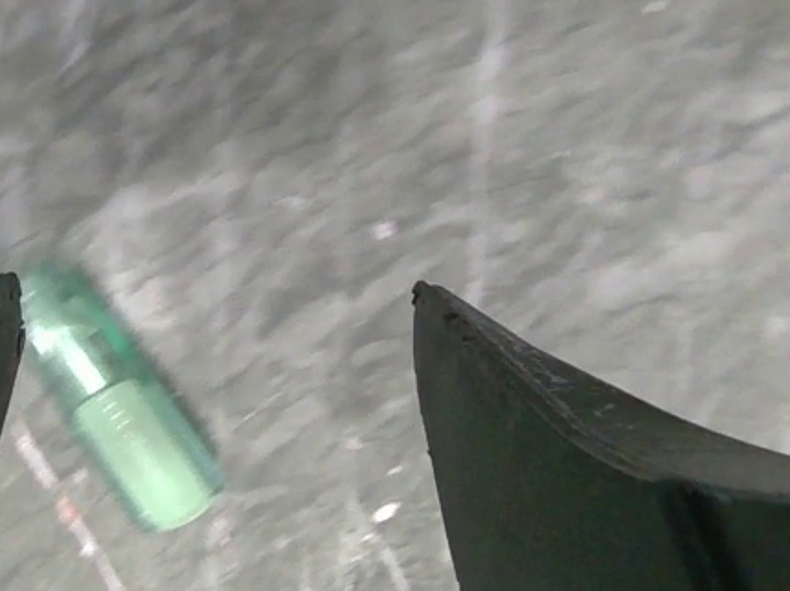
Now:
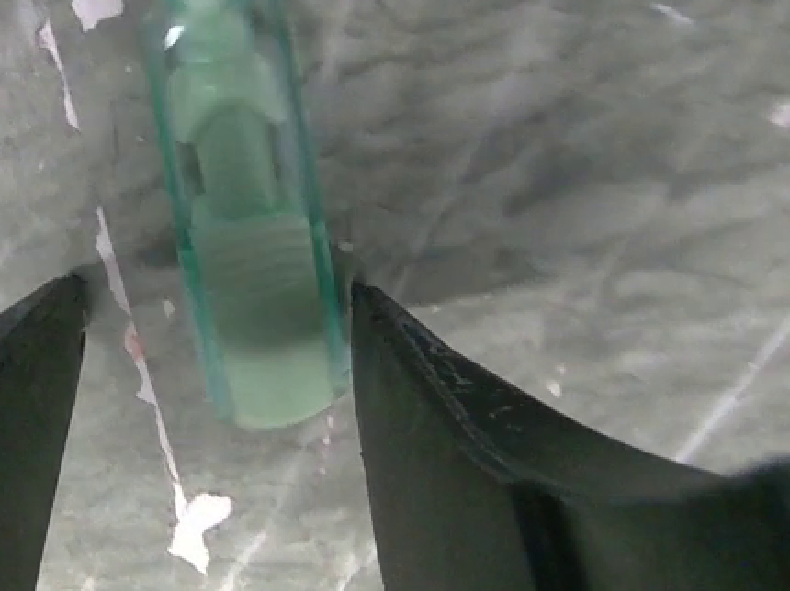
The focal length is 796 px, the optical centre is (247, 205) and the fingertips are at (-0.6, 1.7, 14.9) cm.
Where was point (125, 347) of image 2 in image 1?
[63, 516]
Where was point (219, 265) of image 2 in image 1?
[93, 427]
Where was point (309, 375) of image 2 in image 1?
[185, 473]
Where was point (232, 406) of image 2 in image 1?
[148, 518]
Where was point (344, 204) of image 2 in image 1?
[162, 368]
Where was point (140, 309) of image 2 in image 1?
[64, 483]
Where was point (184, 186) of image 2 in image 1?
[60, 387]
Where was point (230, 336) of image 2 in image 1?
[117, 471]
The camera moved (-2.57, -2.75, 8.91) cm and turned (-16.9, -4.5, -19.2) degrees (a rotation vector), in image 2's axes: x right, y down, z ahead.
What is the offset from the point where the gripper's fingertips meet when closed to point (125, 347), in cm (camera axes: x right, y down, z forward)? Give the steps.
In image 1: (63, 516)
Lens distortion: small
Without the rotation = (63, 516) rotated by (16.9, 4.5, 19.2) degrees = (88, 207)
Shift in y = 207 - 347 = -140 px
Pixels from centre = 207 - 205 = 2 px
Depth = (focal length * move down - pixels from centre * move ahead) / shift = (796 * (-2.75) - 2 * 8.91) / (-140) = (-2189 - 17.82) / (-140) = -2206.82 / (-140) = 15.8 cm
Right of the camera = (x - centre x) * depth / focal length = (125 - 247) * 15.8 / 796 = -2.4 cm
Down from the camera = (y - centre y) * depth / focal length = (347 - 205) * 15.8 / 796 = 2.8 cm
From the fingertips = (right, down, depth) - fingertips = (-2.4, 2.8, 15.8) - (-0.6, 1.7, 14.9) = (-1.8, 1.1, 0.9) cm
Between the fingers? maybe
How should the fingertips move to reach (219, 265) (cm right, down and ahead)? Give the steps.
In image 1: (93, 427)
Lens distortion: small
Without the rotation = (93, 427) rotated by (16.9, 4.5, 19.2) degrees = (136, 140)
Shift in y = 140 - 265 = -125 px
Pixels from centre = 140 - 205 = -65 px
Depth = (focal length * move down - pixels from centre * move ahead) / shift = (796 * (-2.75) - (-65) * 8.91) / (-125) = (-2189 - (-579.15)) / (-125) = -1609.85 / (-125) = 12.9 cm
Right of the camera = (x - centre x) * depth / focal length = (219 - 247) * 12.9 / 796 = -0.5 cm
Down from the camera = (y - centre y) * depth / focal length = (265 - 205) * 12.9 / 796 = 1.0 cm
From the fingertips = (right, down, depth) - fingertips = (-0.5, 1.0, 12.9) - (-0.6, 1.7, 14.9) = (0.1, -0.7, -2.0) cm
Between the fingers? no
